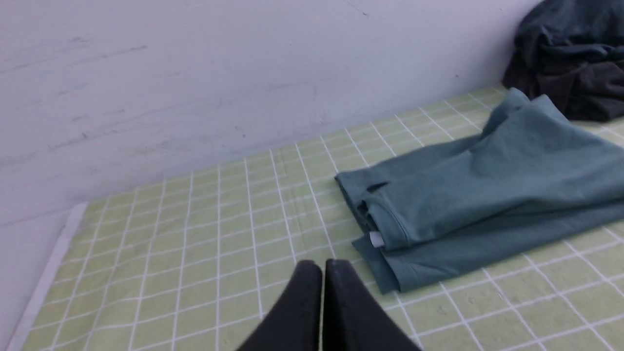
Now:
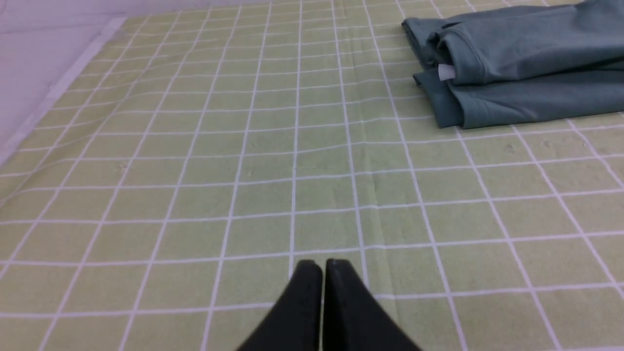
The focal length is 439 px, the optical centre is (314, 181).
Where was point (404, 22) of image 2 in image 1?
[336, 177]
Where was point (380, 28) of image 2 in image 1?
[317, 183]
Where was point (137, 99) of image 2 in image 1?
[112, 306]
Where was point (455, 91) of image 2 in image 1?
[387, 258]
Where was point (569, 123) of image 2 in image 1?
[485, 272]
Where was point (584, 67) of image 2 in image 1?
[486, 216]
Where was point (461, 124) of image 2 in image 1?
[398, 289]
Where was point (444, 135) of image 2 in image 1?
[387, 302]
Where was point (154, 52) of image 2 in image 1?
[120, 243]
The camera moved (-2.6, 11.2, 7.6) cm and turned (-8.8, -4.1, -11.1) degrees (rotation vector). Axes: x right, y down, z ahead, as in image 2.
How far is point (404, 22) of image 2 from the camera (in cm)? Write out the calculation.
Match in image 1: (336, 177)
Lens distortion: small
With the camera's turn undone = (336, 177) rotated by (8.8, 4.1, 11.1) degrees = (375, 117)
Parallax in y = 117 - 22 = 95 px
Pixels from centre = 117 - 181 = -64 px
Depth = (focal length * move down - pixels from centre * move ahead) / parallax = (439 * 11.2 - (-64) * 7.6) / 95 = (4916.8 - (-486.4)) / 95 = 5403.2 / 95 = 56.9 cm
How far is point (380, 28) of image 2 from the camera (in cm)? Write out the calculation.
Match in image 1: (317, 183)
Lens distortion: small
With the camera's turn undone = (317, 183) rotated by (8.8, 4.1, 11.1) degrees = (355, 119)
Parallax in y = 119 - 28 = 91 px
Pixels from centre = 119 - 181 = -62 px
Depth = (focal length * move down - pixels from centre * move ahead) / parallax = (439 * 11.2 - (-62) * 7.6) / 91 = (4916.8 - (-471.2)) / 91 = 5388 / 91 = 59.2 cm
